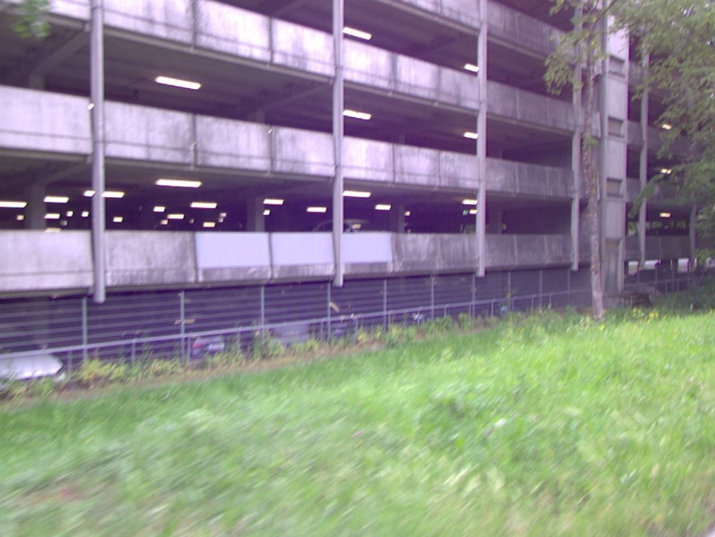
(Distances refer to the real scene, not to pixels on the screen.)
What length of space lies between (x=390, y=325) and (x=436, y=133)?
12175mm

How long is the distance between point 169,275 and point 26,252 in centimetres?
336

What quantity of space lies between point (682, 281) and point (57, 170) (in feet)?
118

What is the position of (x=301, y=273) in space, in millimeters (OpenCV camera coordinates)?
(-1619, 153, 18534)

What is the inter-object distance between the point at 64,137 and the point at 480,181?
1559 cm

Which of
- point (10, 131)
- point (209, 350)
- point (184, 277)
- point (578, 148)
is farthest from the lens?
point (578, 148)

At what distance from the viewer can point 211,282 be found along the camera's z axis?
16.6 meters

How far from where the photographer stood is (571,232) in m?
34.5

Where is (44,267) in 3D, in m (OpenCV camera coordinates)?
(-6.69, -0.01, 13.44)

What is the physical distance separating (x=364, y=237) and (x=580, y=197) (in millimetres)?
13914

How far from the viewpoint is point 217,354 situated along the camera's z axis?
1701 cm

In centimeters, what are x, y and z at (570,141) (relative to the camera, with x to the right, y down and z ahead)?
(1043, -602, 3298)

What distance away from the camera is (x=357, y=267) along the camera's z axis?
2016 centimetres

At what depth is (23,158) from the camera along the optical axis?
13.2 meters

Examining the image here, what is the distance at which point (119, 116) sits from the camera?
47.6ft

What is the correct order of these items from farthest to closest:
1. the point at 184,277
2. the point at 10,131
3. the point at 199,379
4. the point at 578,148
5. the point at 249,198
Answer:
the point at 578,148 → the point at 249,198 → the point at 184,277 → the point at 199,379 → the point at 10,131

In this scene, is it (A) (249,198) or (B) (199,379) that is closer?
(B) (199,379)

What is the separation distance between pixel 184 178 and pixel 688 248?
32533mm

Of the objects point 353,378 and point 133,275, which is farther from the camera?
point 133,275

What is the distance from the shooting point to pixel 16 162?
1479cm

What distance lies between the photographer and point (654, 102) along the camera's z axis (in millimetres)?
40132

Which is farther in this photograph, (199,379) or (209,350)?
(209,350)

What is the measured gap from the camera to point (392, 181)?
2117cm
